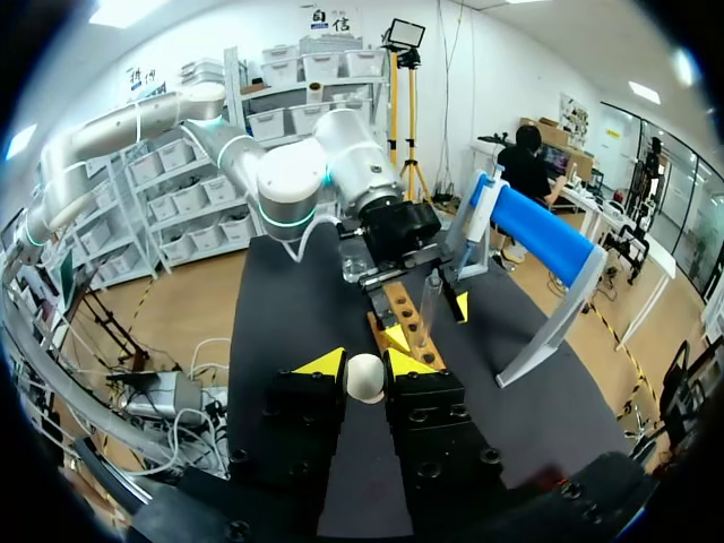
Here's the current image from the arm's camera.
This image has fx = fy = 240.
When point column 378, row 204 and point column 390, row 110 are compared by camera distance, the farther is point column 390, row 110.
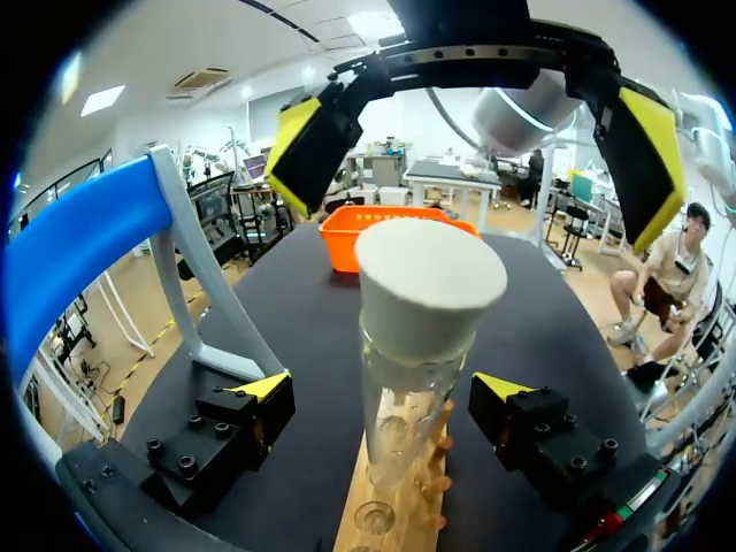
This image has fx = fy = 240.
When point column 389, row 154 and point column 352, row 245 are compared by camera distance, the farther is point column 389, row 154.
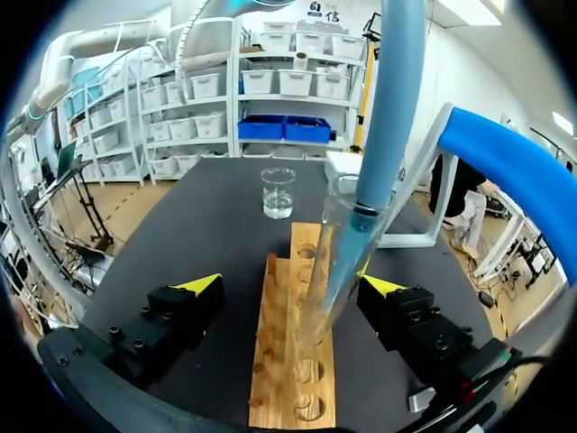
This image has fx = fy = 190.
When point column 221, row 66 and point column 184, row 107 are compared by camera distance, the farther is point column 184, row 107.
